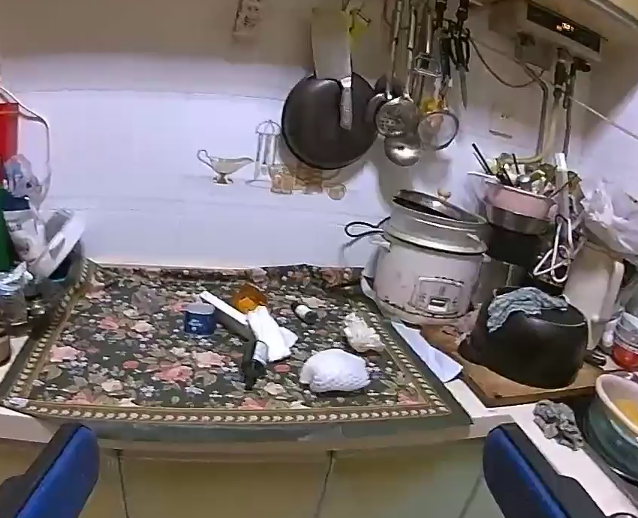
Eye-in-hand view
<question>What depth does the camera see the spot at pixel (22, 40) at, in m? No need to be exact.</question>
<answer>0.82 m</answer>
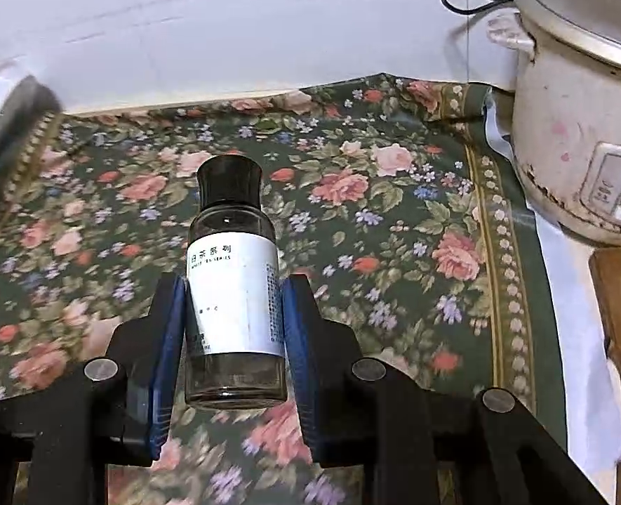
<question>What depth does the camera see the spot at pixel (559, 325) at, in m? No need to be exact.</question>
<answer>0.34 m</answer>
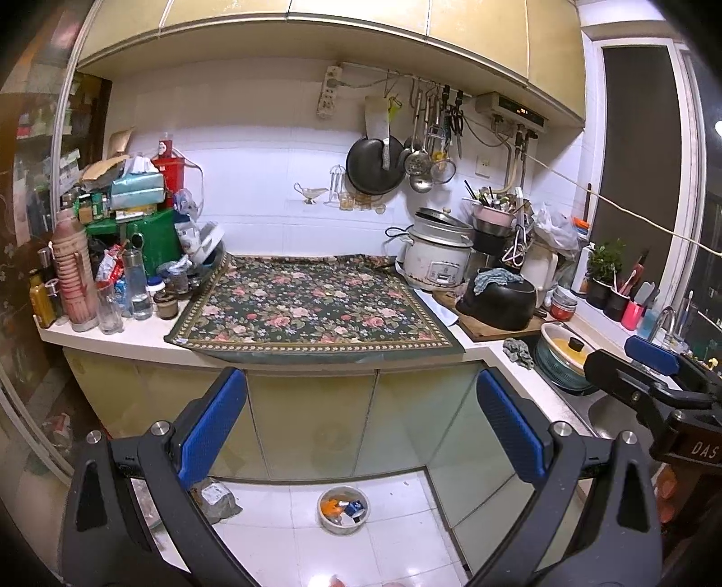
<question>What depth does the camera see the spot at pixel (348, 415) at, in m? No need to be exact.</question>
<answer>0.75 m</answer>
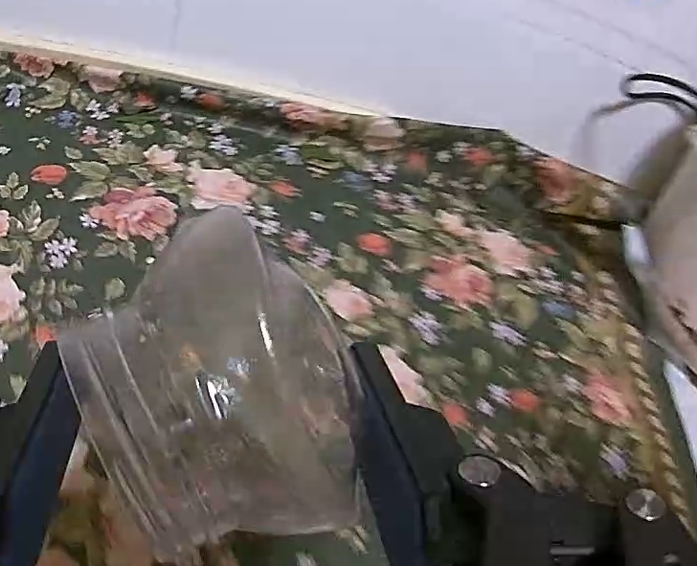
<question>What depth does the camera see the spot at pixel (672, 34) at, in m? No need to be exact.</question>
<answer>0.48 m</answer>
